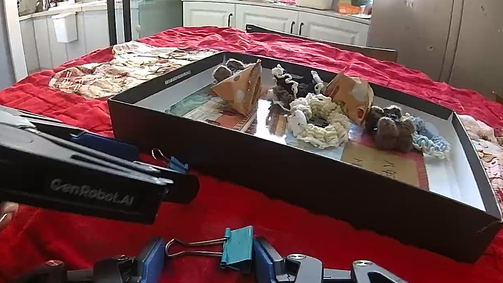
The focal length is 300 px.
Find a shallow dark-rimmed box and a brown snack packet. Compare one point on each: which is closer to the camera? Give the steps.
Shallow dark-rimmed box: pixel (454, 218), depth ≈ 13.9 cm
Brown snack packet: pixel (241, 91), depth ≈ 28.8 cm
Compare the depths: 13.9 < 28.8
Closer to the camera: shallow dark-rimmed box
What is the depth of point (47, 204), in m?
0.096
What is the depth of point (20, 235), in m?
0.166
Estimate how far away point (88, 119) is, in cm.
30.7
